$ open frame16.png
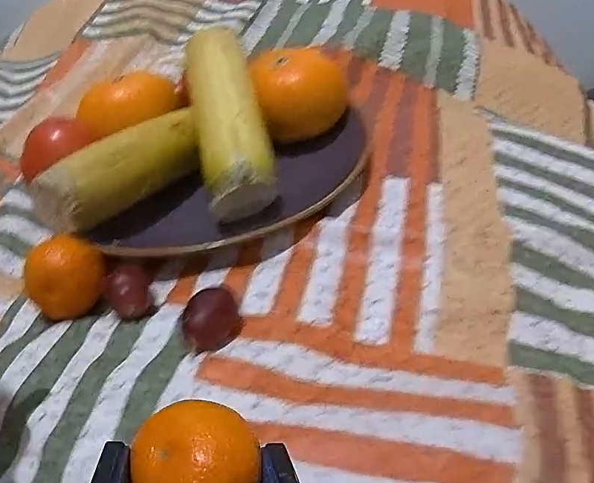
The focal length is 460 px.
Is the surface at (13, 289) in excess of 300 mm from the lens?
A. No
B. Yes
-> A
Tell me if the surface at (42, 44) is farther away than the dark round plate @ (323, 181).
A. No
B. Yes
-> B
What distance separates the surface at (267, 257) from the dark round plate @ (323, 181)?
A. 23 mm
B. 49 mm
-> B
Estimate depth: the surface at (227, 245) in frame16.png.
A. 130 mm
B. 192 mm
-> B
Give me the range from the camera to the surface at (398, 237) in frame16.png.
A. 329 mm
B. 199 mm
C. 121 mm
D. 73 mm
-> B
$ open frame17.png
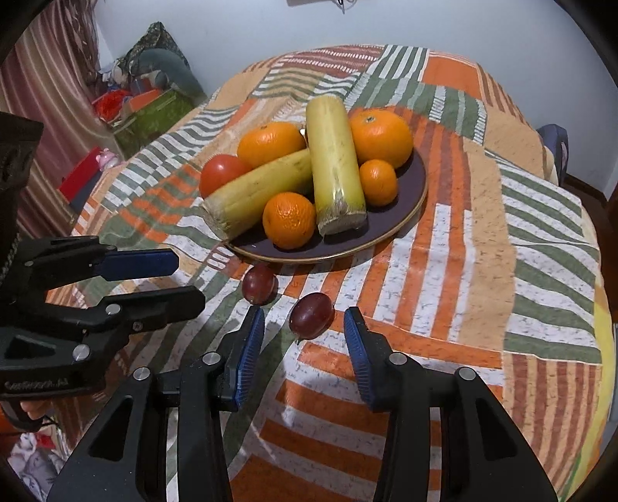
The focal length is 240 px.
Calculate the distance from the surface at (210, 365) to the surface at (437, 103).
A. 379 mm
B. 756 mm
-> A
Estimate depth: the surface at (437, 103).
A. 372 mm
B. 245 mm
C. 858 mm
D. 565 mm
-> B
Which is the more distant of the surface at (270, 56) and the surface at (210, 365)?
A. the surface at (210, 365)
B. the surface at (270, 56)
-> B
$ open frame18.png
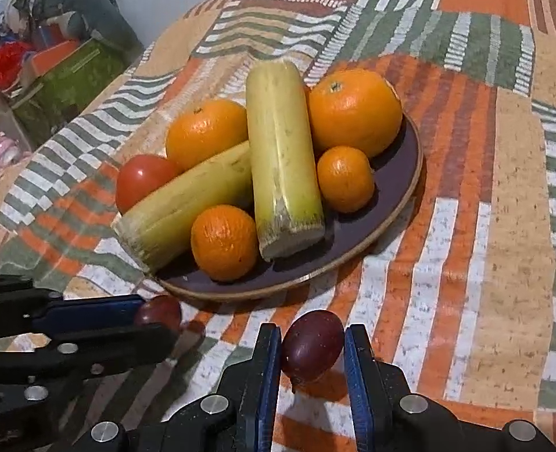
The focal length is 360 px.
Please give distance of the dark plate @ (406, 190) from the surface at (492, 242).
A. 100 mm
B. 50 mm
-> B
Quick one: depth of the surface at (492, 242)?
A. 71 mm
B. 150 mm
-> B
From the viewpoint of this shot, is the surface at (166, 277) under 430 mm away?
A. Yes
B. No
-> A
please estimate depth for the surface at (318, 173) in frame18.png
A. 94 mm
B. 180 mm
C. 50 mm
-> B
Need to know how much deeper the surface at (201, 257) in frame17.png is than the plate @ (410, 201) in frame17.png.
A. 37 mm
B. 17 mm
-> A
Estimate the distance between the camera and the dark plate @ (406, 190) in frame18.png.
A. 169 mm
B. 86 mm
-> A
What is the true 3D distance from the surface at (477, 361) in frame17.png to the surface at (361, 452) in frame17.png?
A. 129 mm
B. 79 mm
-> B
